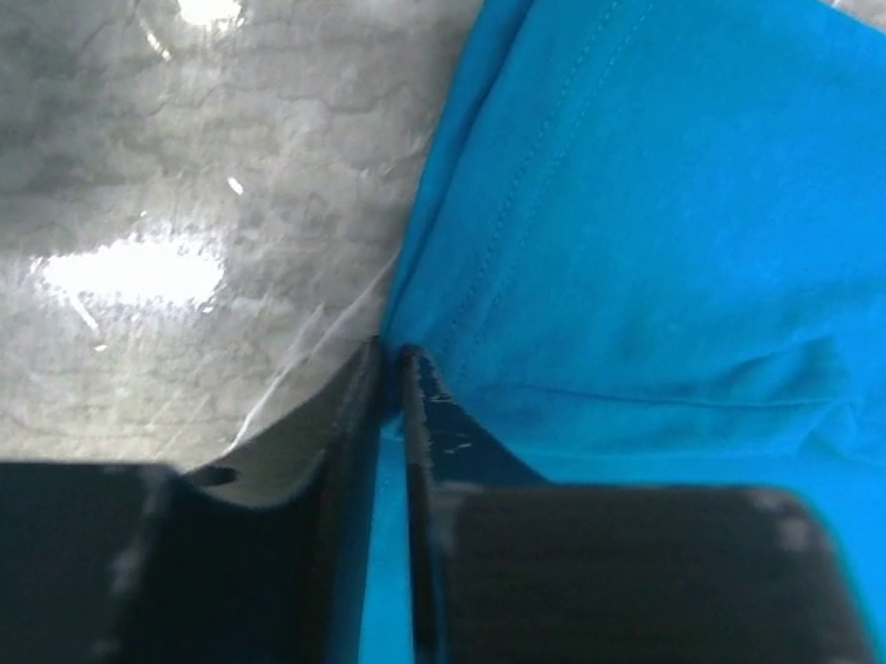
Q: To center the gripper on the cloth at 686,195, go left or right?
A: right
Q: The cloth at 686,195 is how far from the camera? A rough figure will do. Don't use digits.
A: one hundred fifty-one millimetres
